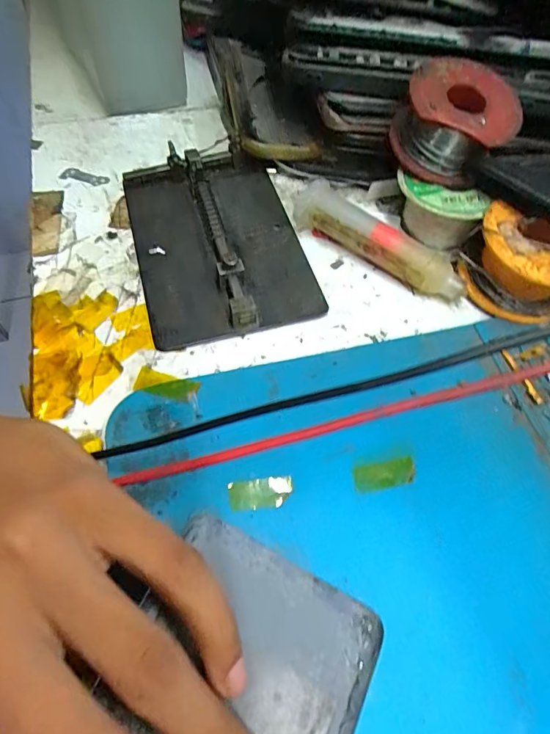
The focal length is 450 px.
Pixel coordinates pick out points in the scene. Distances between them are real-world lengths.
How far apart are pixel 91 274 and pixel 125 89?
247mm

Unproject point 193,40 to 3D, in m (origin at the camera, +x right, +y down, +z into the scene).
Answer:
(-0.059, -0.237, 0.324)

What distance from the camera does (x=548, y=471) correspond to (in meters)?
0.17

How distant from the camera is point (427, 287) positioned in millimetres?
209

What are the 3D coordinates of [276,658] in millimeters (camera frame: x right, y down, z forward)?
(0, 87, 134)

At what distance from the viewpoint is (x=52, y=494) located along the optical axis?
0.392ft

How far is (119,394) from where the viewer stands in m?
0.18

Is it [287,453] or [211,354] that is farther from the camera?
[211,354]

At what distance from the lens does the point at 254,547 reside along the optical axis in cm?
14.5

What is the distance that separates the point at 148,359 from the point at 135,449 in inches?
1.92

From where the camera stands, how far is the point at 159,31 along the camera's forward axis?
26.0 cm

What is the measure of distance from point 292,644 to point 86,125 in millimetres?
297

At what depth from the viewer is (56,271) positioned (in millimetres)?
212

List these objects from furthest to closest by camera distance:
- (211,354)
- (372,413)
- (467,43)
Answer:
1. (467,43)
2. (211,354)
3. (372,413)

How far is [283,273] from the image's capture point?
21.4cm

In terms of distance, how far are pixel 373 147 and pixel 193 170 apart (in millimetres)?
97

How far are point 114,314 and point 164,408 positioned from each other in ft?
0.17

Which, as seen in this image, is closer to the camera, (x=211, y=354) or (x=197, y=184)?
(x=211, y=354)

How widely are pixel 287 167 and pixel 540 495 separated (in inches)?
8.03

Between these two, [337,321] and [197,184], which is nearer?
[337,321]

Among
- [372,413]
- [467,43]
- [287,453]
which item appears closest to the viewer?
[372,413]

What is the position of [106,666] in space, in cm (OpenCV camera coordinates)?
(-3.8, 6.7, 10.1)

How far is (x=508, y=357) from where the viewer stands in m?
0.19
